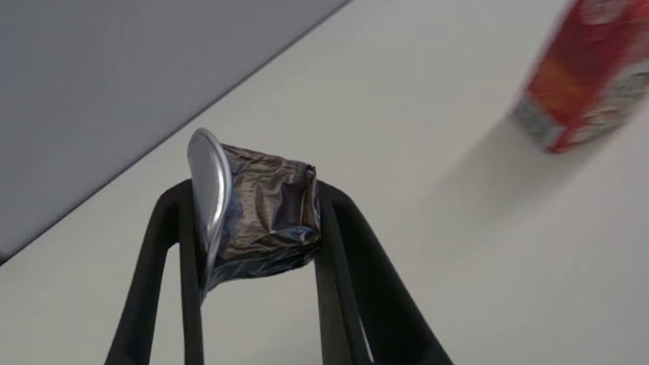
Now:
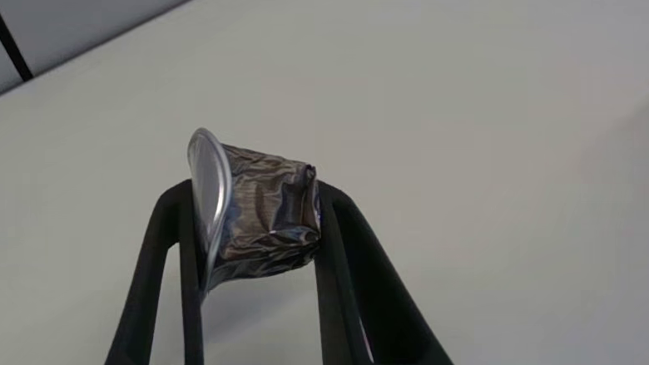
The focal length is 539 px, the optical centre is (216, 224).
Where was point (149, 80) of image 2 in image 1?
[82, 248]
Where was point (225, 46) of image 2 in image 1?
[131, 214]
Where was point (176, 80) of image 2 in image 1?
[99, 244]
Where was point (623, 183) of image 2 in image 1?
[412, 263]
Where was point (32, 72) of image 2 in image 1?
[6, 254]
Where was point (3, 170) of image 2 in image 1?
out of view
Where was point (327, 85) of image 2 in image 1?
hidden
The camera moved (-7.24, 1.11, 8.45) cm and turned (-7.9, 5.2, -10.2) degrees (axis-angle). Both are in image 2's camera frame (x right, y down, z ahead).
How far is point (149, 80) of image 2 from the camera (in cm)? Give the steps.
Match in image 1: (82, 248)
Lens distortion: small
Without the rotation = (82, 248) rotated by (7.9, -5.2, 10.2) degrees = (32, 144)
Parallax in x = 32 - 149 = -117 px
Pixels from centre = 32 - 216 = -184 px
Depth = (focal length * move right - pixels from centre * move ahead) / parallax = (539 * (-7.24) - (-184) * 8.45) / (-117) = (-3902.36 - (-1554.8)) / (-117) = -2347.56 / (-117) = 20.1 cm
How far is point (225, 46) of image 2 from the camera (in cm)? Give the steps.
Match in image 1: (131, 214)
Lens distortion: small
Without the rotation = (131, 214) rotated by (7.9, -5.2, 10.2) degrees = (89, 118)
Parallax in x = 89 - 225 = -136 px
Pixels from centre = 89 - 216 = -127 px
Depth = (focal length * move right - pixels from centre * move ahead) / parallax = (539 * (-7.24) - (-127) * 8.45) / (-136) = (-3902.36 - (-1073.15)) / (-136) = -2829.21 / (-136) = 20.8 cm
